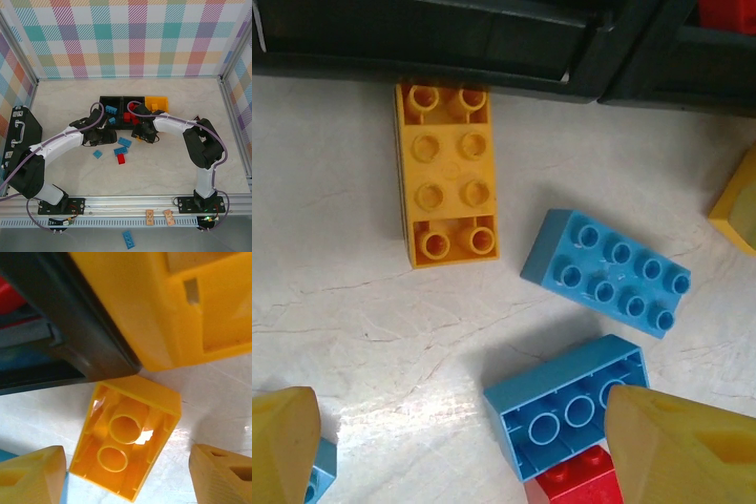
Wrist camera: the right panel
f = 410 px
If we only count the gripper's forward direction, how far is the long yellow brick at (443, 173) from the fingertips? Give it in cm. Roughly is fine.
7 centimetres
